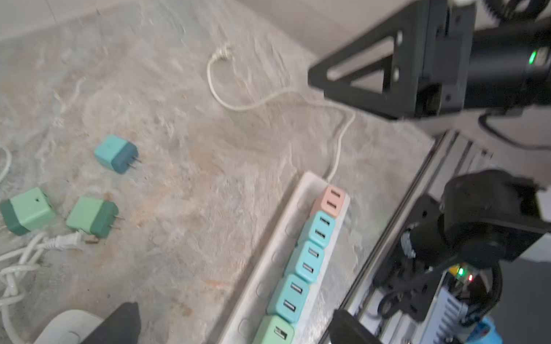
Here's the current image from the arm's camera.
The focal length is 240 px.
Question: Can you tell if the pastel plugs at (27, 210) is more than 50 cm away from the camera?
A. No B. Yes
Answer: A

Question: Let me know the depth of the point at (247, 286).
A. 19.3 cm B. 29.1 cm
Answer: B

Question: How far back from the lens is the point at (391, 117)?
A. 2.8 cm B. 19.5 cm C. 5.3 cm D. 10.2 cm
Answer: B

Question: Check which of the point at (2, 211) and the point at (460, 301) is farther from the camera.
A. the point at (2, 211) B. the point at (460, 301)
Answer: B

